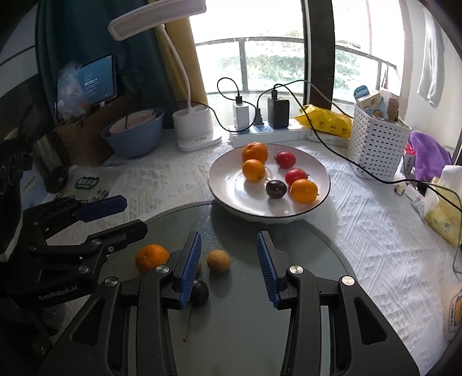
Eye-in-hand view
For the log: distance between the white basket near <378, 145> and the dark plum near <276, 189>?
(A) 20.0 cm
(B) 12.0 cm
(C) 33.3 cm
A
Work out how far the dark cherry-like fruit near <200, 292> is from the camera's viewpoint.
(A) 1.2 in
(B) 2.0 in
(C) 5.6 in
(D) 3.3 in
C
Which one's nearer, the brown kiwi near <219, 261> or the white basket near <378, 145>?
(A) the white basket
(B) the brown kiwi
B
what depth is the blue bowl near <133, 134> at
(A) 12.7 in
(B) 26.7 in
A
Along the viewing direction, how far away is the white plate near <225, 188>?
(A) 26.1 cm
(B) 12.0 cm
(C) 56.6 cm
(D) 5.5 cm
A
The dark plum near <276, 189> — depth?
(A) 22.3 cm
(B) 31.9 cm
A
